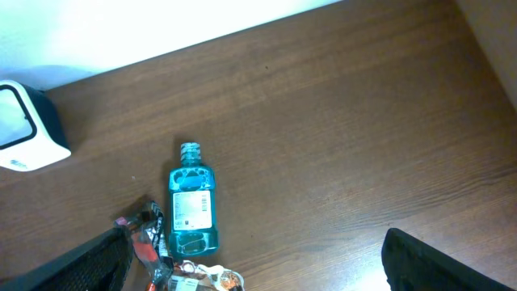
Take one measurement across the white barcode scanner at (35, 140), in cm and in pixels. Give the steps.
Real size ≈ 13.2 cm
Endpoints: (35, 90), (35, 169)
Apparent size = 169 − 90 = 79 px
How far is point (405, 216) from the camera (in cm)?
44.0
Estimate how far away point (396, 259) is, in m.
0.086
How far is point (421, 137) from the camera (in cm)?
46.8
